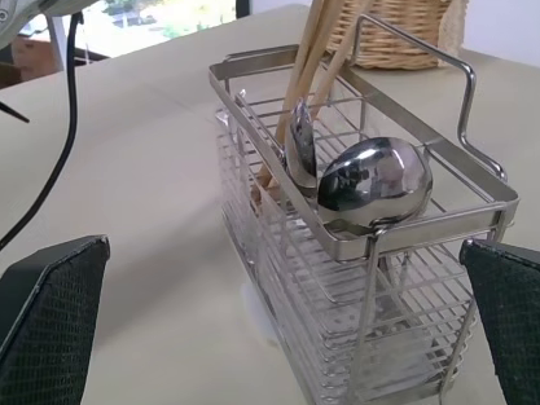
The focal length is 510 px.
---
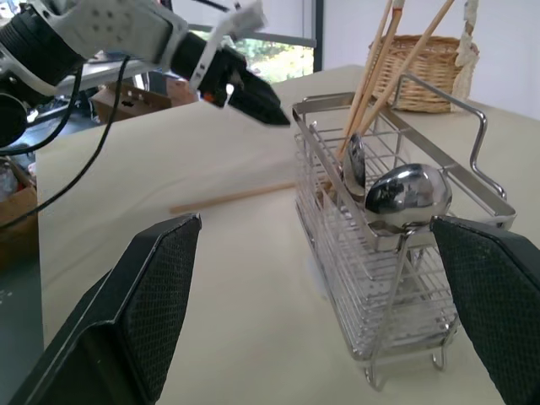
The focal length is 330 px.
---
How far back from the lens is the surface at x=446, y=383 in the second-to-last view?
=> About 27.5 cm
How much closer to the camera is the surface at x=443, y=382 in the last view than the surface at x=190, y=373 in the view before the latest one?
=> 6.5 cm
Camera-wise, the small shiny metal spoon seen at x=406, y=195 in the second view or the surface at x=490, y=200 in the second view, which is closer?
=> The small shiny metal spoon seen at x=406, y=195 in the second view
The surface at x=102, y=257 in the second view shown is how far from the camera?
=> About 36.3 cm
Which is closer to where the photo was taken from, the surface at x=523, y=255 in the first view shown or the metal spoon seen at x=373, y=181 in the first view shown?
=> The surface at x=523, y=255 in the first view shown
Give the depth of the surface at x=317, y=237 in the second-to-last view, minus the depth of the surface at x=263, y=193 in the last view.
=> -23.5 cm
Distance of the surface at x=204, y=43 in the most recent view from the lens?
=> About 33.7 cm
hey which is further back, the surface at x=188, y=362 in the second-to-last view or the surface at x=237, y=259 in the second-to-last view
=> The surface at x=237, y=259 in the second-to-last view
